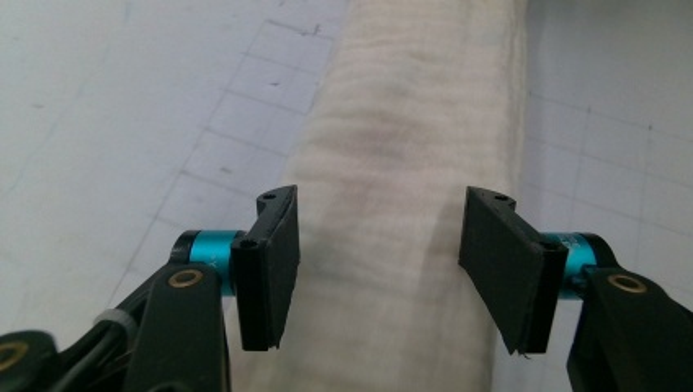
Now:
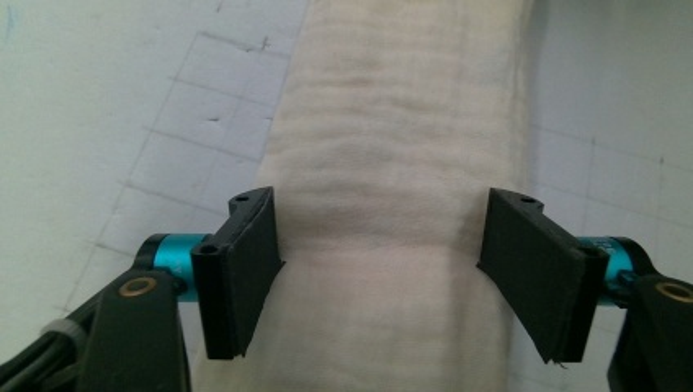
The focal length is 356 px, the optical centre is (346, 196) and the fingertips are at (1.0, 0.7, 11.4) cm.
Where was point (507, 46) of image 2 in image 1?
[504, 20]
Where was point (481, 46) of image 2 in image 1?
[483, 19]
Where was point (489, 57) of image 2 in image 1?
[489, 28]
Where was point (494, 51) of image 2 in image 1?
[493, 23]
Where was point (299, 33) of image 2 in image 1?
[343, 20]
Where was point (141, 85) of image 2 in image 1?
[219, 58]
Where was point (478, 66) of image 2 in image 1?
[481, 35]
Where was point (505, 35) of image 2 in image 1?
[503, 12]
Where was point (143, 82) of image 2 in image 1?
[220, 56]
